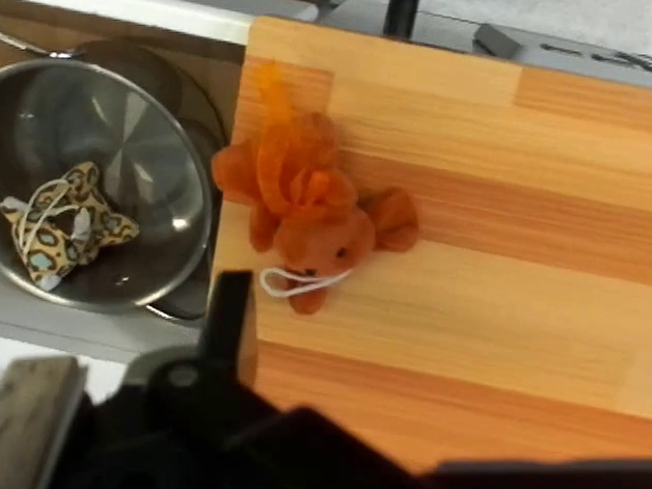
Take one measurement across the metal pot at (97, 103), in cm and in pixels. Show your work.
Physical size ~ 13.1 cm
Opposite edges: (57, 302), (87, 44)
Apparent size = sqrt((87 - 57)**2 + (302 - 44)**2) = 260 px
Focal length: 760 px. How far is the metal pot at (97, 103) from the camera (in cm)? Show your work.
Distance from the camera = focal length * physical size / apparent size = 760 * 13.1 / 260 = 38.3 cm
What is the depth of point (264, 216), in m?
0.309
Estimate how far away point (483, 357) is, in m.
0.329
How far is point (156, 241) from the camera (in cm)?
42.3
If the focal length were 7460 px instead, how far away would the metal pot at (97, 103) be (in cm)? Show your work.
Distance from the camera = focal length * physical size / apparent size = 7460 * 13.1 / 260 = 375.9 cm
